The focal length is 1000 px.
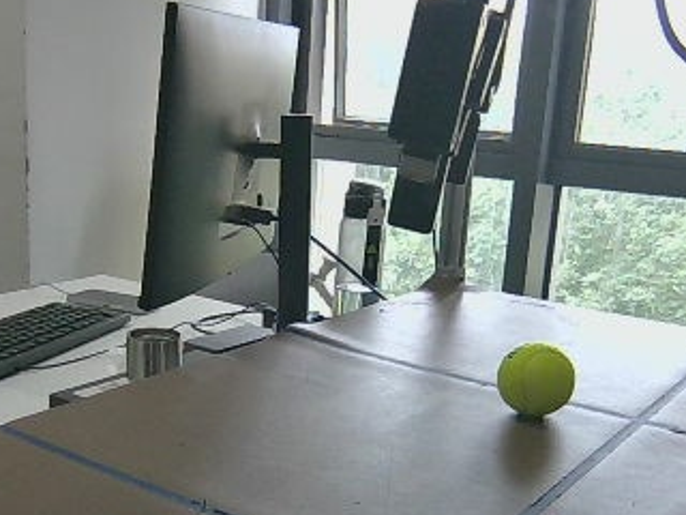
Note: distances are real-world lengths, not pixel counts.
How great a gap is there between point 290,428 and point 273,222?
0.55 meters

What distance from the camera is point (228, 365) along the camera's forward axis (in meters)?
1.01

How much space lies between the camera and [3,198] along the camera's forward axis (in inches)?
94.85

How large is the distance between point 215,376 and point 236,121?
38.4 cm

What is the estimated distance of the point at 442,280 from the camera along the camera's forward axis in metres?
1.41

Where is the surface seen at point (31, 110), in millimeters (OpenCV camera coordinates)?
(-736, -346, 2351)

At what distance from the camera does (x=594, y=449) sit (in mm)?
839

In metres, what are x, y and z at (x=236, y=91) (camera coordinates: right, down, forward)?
(-0.128, -0.198, 1.210)

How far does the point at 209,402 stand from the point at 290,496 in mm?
209

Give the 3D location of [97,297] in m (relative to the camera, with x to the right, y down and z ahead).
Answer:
(-0.405, 0.065, 1.627)

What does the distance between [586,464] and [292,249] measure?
1.874ft

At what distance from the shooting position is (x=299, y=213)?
127.6 centimetres

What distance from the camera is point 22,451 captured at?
2.451 ft

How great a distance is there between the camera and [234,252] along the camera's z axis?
50.80 inches

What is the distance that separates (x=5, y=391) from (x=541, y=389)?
25.29 inches

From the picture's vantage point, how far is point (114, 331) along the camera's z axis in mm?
1443

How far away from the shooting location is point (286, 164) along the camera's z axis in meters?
1.29
